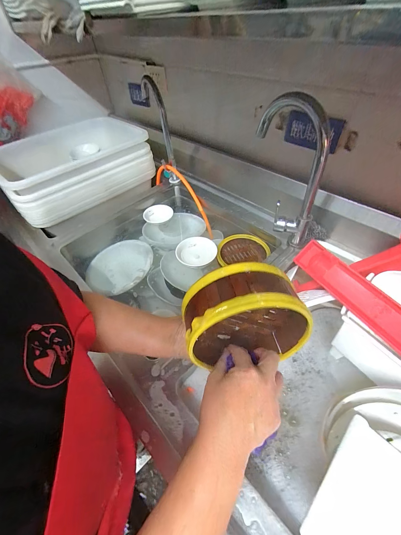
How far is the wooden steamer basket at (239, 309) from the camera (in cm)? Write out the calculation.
Endpoints: (182, 317), (312, 317)
True size ≈ 18.0 cm
Apparent size = 312 − 182 = 130 px
Focal length ≈ 230 px
Distance from the camera = focal length × true size / apparent size = 230 × 18.0 / 130 = 31.8 cm
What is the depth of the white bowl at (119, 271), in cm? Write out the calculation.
Endpoints: (90, 287), (150, 247)
True size ≈ 23.4 cm
Apparent size = √((150 − 90)² + (287 − 247)²) = 72 px
Distance from the camera = focal length × true size / apparent size = 230 × 23.4 / 72 = 74.8 cm
